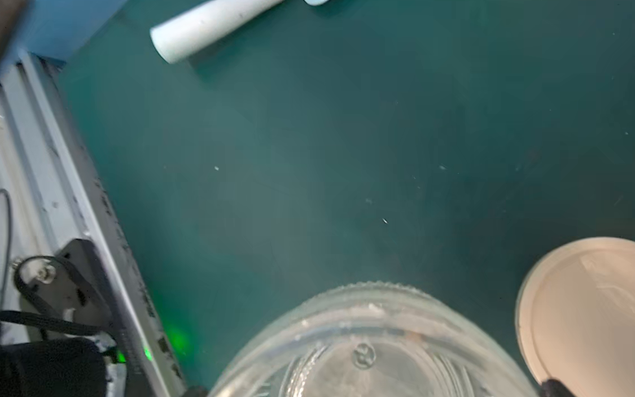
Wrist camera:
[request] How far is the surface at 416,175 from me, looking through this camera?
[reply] 22.7 cm.
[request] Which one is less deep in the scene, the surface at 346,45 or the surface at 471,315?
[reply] The surface at 471,315.
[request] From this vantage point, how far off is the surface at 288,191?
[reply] 26.0 cm.
